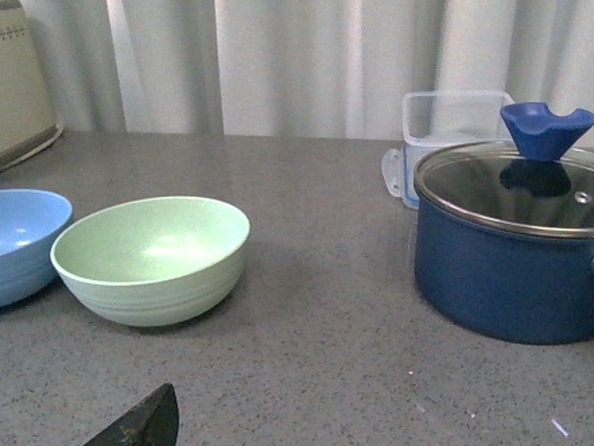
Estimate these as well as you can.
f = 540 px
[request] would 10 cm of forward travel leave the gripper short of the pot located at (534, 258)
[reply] Yes
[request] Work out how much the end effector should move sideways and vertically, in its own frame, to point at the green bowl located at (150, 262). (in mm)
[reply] Left: 169 mm / down: 139 mm
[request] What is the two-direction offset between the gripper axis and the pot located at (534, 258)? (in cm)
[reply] Right: 10.8 cm / down: 8.4 cm
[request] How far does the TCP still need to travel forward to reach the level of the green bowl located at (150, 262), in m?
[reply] Roughly 0.312 m
